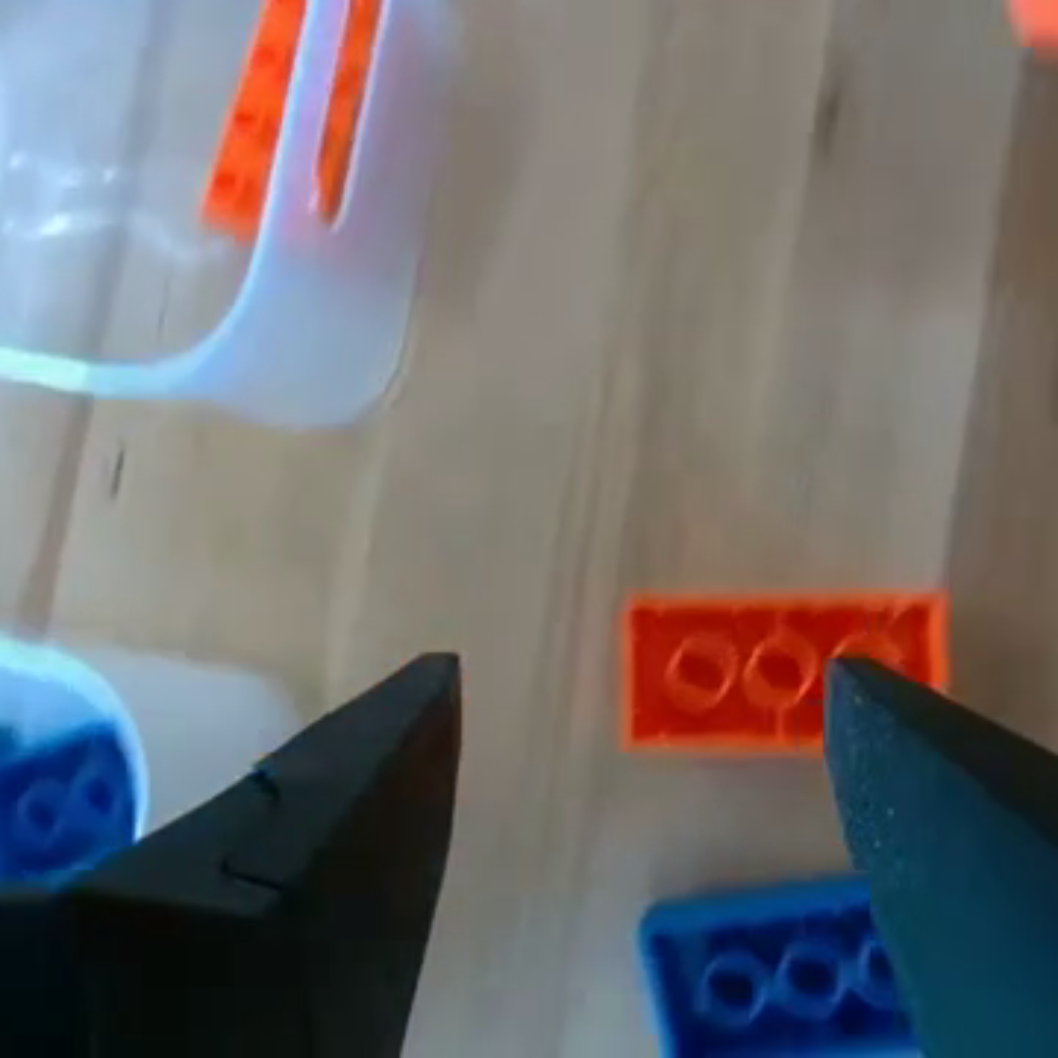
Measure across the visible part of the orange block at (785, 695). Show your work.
Real size ≈ 3.1 cm
Endpoints: (784, 599), (786, 752)
Apparent size = sqrt((786 - 784)^2 + (752 - 599)^2) = 153 px
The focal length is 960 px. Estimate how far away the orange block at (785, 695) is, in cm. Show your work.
Depth = focal length * real size / apparent size = 960 * 3.1 / 153 = 19.5 cm
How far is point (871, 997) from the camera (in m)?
0.185
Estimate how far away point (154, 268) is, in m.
0.258
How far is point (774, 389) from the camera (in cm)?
22.2
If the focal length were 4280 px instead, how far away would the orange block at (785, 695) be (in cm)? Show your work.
Depth = focal length * real size / apparent size = 4280 * 3.1 / 153 = 86.7 cm
